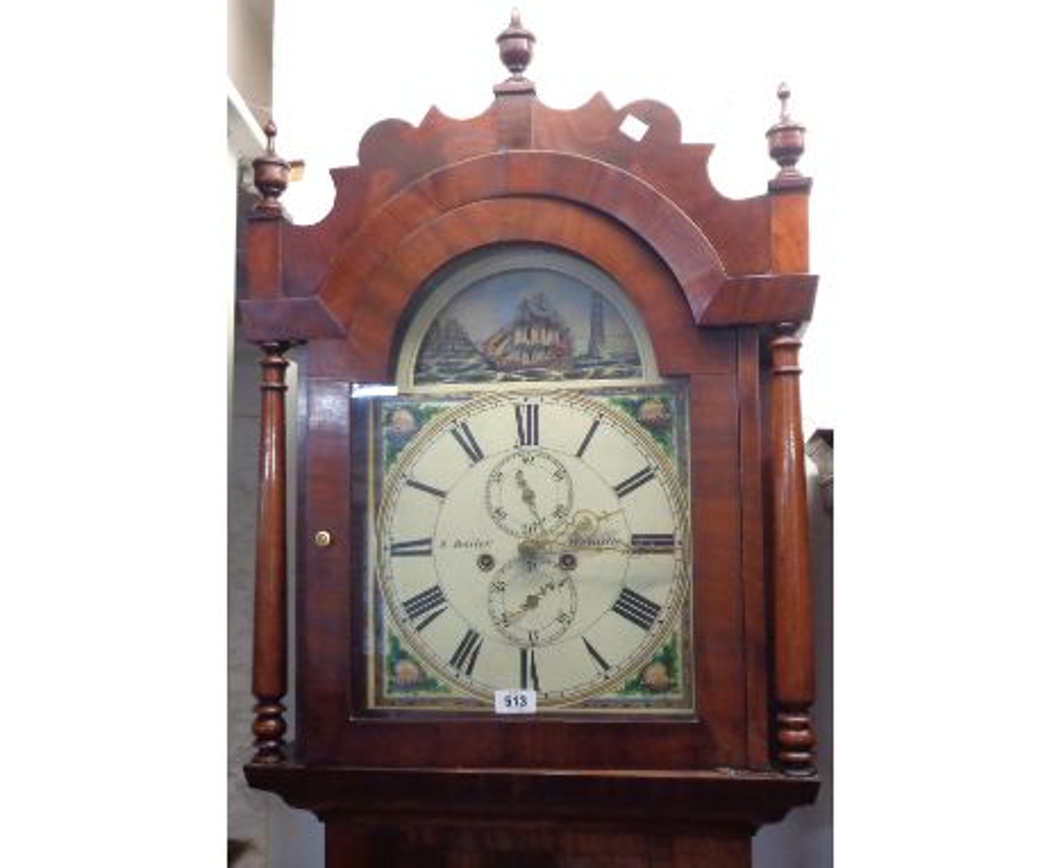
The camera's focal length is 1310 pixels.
Find the distance between the painted arch dial at pixel 532,546 and the turned wooden column at pixel 791,564. Report lengths in meters. Digits only.
0.26

How far from the camera would you say the painted arch dial at pixel 532,546 is? Report lengths in meters. Digits only.
1.33

How far is point 539,605 to point 748,741? Report lengths in meters. Digits only.
0.24

